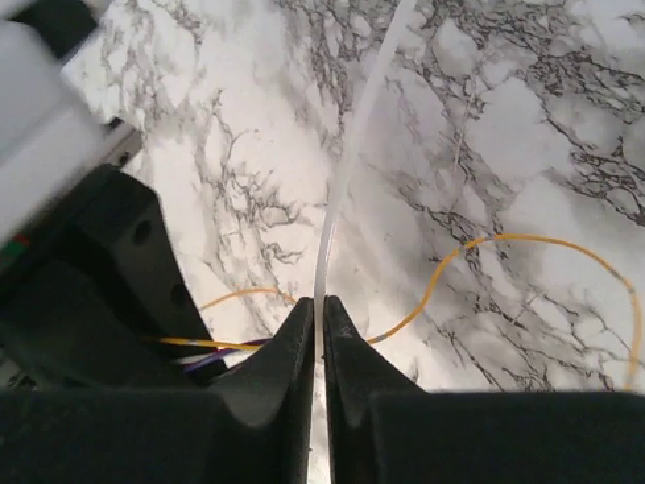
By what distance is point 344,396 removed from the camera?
7.8 cm

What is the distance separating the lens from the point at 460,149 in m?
0.281

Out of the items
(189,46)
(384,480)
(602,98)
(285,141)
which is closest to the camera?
(384,480)

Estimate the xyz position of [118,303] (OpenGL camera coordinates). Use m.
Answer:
(-0.061, -0.018, -0.154)

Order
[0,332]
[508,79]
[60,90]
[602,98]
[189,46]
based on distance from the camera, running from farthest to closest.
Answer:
[189,46], [508,79], [602,98], [0,332], [60,90]

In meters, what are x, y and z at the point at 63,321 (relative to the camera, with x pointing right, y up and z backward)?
(-0.065, -0.020, -0.129)

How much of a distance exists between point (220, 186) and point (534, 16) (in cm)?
23.8

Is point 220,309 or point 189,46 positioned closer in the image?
point 220,309

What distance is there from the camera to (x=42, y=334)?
124 mm

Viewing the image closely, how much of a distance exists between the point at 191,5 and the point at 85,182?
1.274 ft

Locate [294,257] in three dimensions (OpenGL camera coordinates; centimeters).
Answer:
(-1.8, -1.0, -33.6)

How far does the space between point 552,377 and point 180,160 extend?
1.069 feet

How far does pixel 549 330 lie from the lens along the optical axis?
23.6cm

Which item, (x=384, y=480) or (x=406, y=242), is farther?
(x=406, y=242)

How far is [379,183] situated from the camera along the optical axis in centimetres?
30.9

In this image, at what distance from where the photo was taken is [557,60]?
25.9 centimetres

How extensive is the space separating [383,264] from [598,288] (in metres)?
0.112

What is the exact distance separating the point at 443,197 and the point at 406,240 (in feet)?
0.103

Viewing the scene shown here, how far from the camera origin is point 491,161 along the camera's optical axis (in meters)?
0.269

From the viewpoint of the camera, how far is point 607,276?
0.226 metres

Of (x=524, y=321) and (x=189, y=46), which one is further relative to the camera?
(x=189, y=46)

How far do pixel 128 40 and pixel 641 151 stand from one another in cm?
48.1

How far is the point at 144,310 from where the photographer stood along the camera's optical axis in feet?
0.517
